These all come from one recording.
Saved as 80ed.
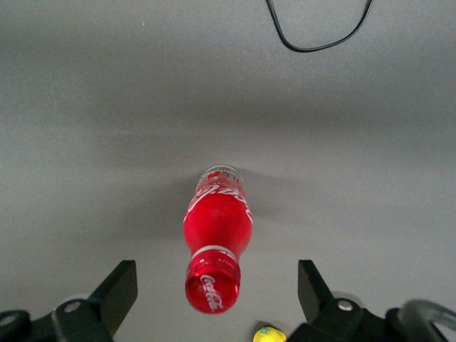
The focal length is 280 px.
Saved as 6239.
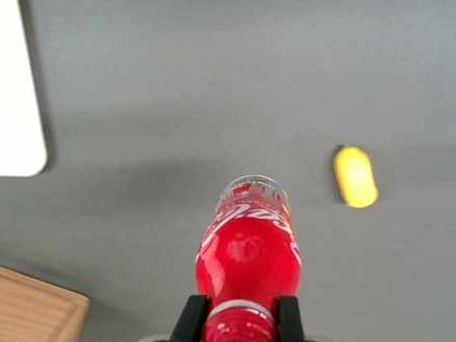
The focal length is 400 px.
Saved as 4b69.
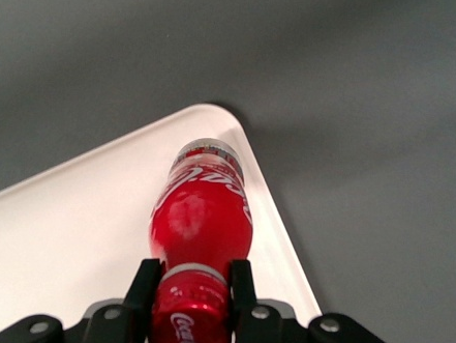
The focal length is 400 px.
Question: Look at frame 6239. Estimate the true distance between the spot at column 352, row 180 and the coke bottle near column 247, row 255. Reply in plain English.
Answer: About 374 mm.

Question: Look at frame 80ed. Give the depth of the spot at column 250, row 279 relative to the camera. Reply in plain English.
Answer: The depth is 330 mm.

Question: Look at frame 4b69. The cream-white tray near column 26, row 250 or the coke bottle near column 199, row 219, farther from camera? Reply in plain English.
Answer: The cream-white tray, it's more distant.

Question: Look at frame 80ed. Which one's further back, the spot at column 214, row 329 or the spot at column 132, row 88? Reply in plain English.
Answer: The spot at column 214, row 329 lies farther out.

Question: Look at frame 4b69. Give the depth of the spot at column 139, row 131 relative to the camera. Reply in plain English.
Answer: The spot at column 139, row 131 sits about 331 mm away.

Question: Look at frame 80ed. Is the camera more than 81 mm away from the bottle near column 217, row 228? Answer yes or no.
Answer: Yes

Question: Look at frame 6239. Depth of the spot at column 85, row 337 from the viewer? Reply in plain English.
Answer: 676 mm from the camera.

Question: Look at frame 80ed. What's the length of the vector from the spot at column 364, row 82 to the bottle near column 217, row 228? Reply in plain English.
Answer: Straight line: 225 mm.

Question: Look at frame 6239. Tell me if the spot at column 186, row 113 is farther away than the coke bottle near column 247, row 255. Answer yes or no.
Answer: Yes

